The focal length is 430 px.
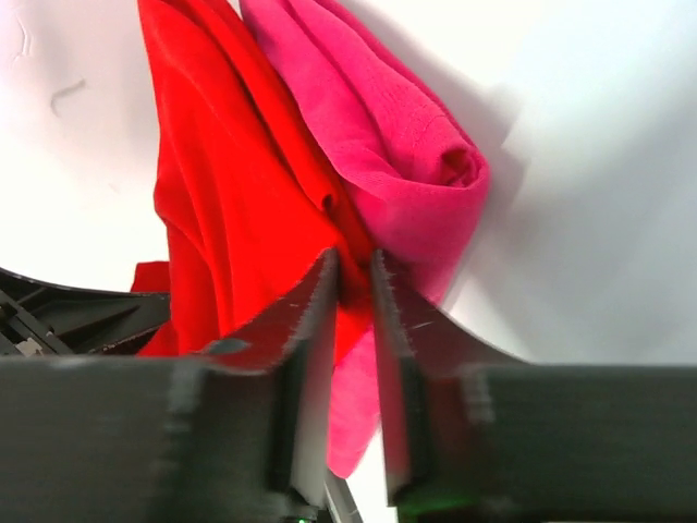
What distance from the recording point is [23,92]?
0.29m

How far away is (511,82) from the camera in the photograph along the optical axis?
130mm

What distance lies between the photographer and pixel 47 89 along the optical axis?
29.9 centimetres

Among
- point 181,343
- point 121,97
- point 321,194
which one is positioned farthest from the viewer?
point 121,97

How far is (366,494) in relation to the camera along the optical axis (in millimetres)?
235

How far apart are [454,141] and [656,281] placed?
0.205ft

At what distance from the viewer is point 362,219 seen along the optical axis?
0.14 metres

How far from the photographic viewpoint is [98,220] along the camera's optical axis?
38.2cm

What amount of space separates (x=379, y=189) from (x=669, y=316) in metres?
0.08

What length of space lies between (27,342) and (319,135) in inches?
7.22

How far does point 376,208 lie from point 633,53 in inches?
3.01

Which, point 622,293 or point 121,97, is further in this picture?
point 121,97

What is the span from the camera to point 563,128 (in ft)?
0.39

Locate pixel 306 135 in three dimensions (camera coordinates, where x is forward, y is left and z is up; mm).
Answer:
(151, 17, 46)

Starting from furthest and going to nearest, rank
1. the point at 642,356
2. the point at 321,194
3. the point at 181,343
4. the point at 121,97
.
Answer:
the point at 121,97
the point at 181,343
the point at 321,194
the point at 642,356

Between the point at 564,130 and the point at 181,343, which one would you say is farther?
the point at 181,343

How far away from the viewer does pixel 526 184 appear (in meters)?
0.13

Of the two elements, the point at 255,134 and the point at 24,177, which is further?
the point at 24,177

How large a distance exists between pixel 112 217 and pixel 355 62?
33.0cm

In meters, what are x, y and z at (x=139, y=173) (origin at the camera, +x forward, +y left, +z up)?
(0.368, 0.186, 0.079)

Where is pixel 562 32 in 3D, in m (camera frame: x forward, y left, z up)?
(0.115, -0.057, 0.064)

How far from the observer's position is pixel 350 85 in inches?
5.66

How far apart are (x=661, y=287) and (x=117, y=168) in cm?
38.4
